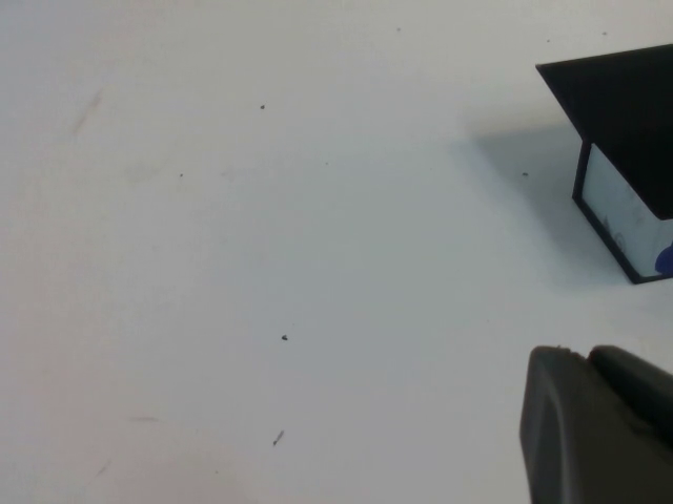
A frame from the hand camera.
**Question:** How far away does the spot at (x=609, y=300) sit from the point where this was shot?
**Answer:** 311 mm

**Question:** Is the case near (x=626, y=95) more distant from the camera than 200 mm? Return a boolean.
**Answer:** True

**Question:** Estimate the camera's range to the spot at (x=594, y=103).
**Answer:** 329 mm

**Question:** Can you estimate how far the case near (x=626, y=95) is from the spot at (x=463, y=246)?
**Answer:** 113 mm

